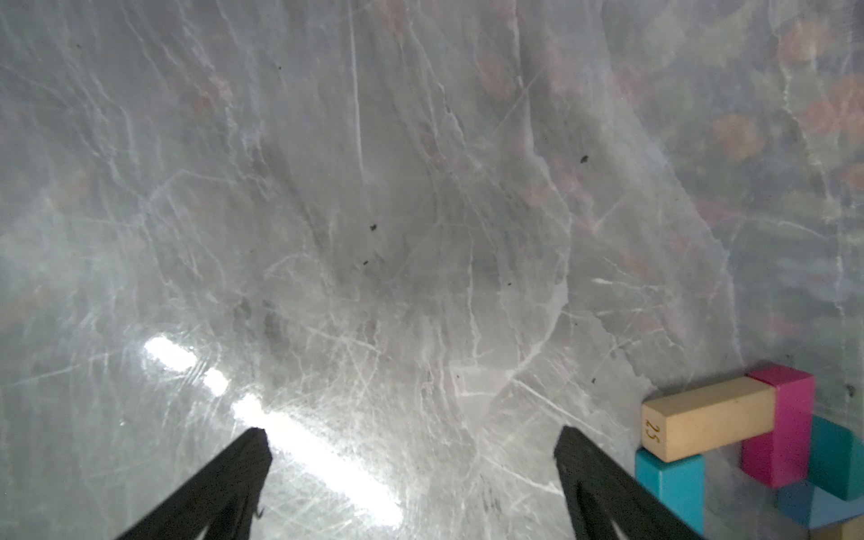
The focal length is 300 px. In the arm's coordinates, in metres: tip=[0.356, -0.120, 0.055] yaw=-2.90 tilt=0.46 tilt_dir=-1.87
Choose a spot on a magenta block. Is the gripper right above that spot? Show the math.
Magenta block: at (779, 425)
Going straight down, the gripper lands at: (398, 383)
Offset right in the image ≈ 0.213 m
Offset up in the image ≈ -0.037 m
Image right, in the arm's axes = (cos(yaw), sin(yaw)) = (cos(-2.90), sin(-2.90)) = (-0.971, -0.239)
Image up, in the arm's axes = (-sin(yaw), cos(yaw)) = (0.239, -0.971)
Move = offset right × image right + offset up × image up = 0.213 × (-0.971, -0.239) + (-0.037) × (0.239, -0.971) = (-0.216, -0.015) m
Goal = tip + move = (0.356, -0.120) + (-0.216, -0.015) = (0.140, -0.135) m
Length of the move = √((-0.216)² + (-0.015)²) = 0.217 m
Lined up (within 0.02 m)? 0.217 ≥ 0.02, so no
